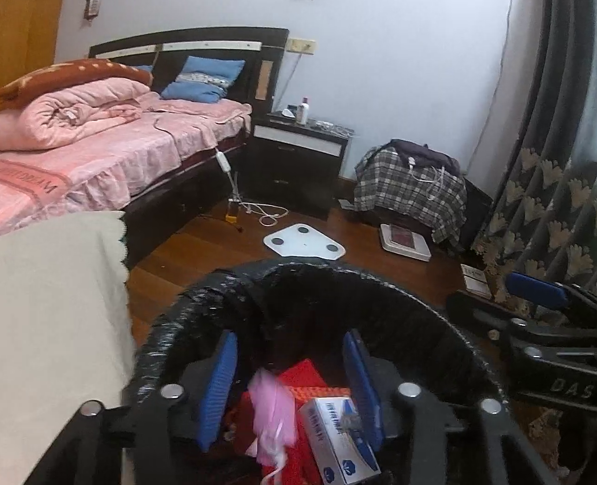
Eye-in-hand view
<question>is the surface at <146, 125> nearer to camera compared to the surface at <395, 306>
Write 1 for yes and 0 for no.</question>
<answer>0</answer>
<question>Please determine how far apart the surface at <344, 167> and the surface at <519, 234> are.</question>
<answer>I'd say 43 inches.</answer>
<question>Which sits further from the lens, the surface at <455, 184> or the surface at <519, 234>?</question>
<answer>It would be the surface at <455, 184>.</answer>
